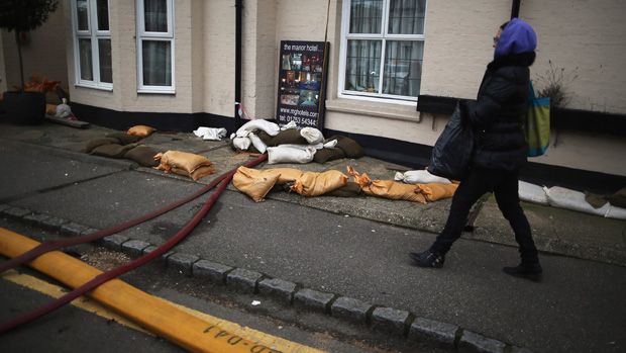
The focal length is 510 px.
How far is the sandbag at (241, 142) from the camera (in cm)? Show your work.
Edges: (231, 142), (251, 142)
Real size ≈ 34.0 cm
Size in pixels = 251 - 231 = 20 px
Depth = focal length × real size / size in pixels = 510 × 34.0 / 20 = 867.0 cm
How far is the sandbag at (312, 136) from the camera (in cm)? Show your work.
Edges: (300, 135), (323, 135)
Real size ≈ 36.0 cm
Size in pixels = 323 - 300 = 23 px
Depth = focal length × real size / size in pixels = 510 × 36.0 / 23 = 798.3 cm
